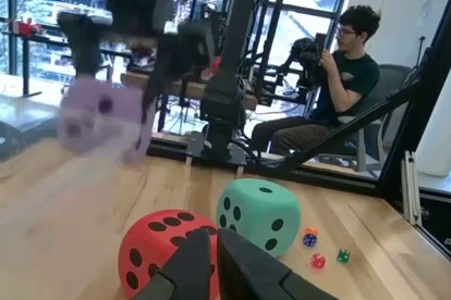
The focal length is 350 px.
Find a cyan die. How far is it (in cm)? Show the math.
Position in the image: (258, 211)
Opposite edges: (223, 191), (297, 232)
Apparent span = √((297 - 223)² + (232 - 191)²) = 85 px
Real span ≈ 10.5 cm
Distance = focal length × real span / apparent span = 350 × 10.5 / 85 = 43.2 cm
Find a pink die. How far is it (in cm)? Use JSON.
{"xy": [93, 98], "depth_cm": 37.5}
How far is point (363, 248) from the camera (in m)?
0.517
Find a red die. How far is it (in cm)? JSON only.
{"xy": [158, 233], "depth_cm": 31.0}
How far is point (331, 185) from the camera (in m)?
0.746
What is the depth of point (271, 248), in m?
0.437
